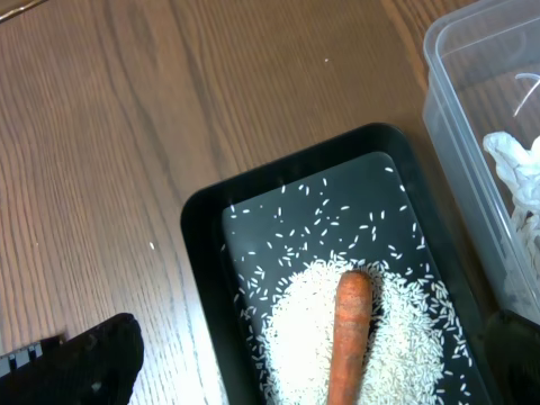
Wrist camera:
| the black tray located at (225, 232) sideways distance from gripper | left: 7.3 cm |
| the carrot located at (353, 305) side relative to gripper (left/right) | right |
| the carrot forward separation from fingertips along the tool axis | 13.5 cm |
| fingers to the black tray forward along the approach axis | 20.4 cm |
